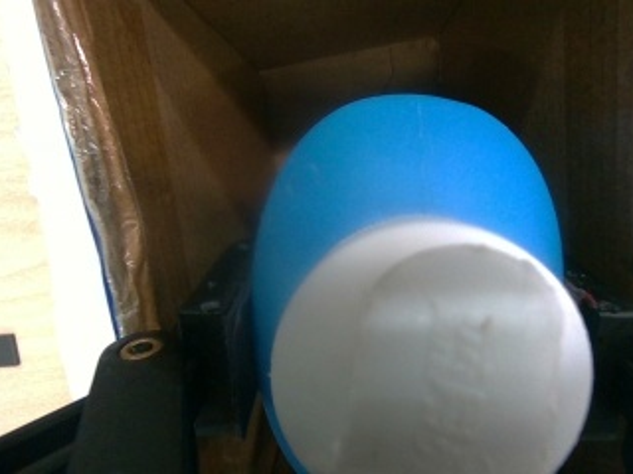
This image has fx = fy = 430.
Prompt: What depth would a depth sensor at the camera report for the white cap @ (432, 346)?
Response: 5.7 centimeters.

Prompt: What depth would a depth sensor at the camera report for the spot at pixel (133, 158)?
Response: 8.2 centimeters.

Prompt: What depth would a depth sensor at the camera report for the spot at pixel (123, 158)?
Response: 7.8 centimeters.

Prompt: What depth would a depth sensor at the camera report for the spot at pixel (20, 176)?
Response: 26.3 centimeters.

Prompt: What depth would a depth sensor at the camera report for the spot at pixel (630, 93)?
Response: 7.1 centimeters.

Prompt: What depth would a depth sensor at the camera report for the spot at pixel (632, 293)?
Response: 6.5 centimeters.

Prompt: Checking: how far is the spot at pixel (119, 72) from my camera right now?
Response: 8.2 centimeters.

